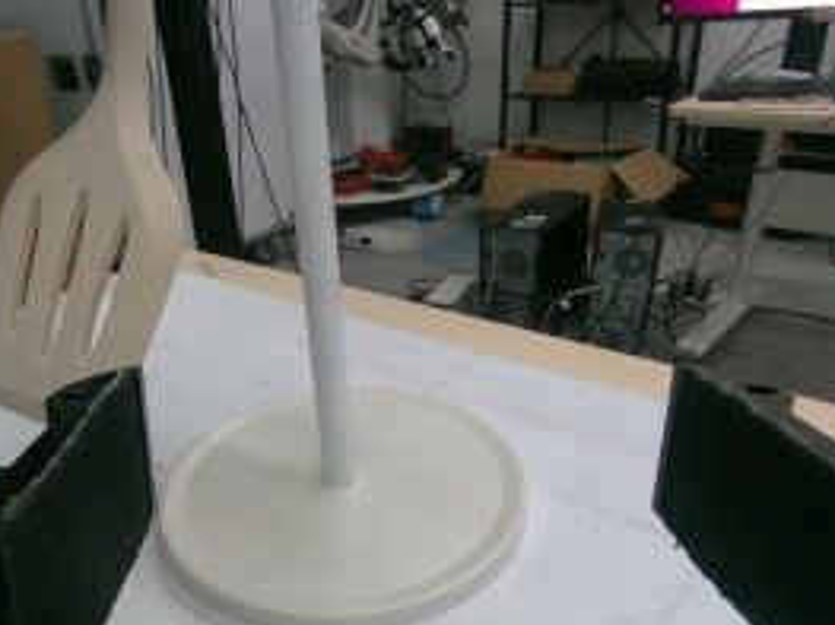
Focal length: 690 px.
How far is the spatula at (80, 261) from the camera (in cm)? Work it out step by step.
Physical size ≈ 11.3 cm
Opposite edges: (29, 417), (148, 59)
Size in the image = √((148 - 29)² + (417 - 59)²) = 377 px
Distance = focal length × physical size / size in the image = 690 × 11.3 / 377 = 20.7 cm
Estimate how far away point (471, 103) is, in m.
3.463
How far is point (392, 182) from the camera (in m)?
3.156
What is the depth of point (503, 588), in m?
0.333
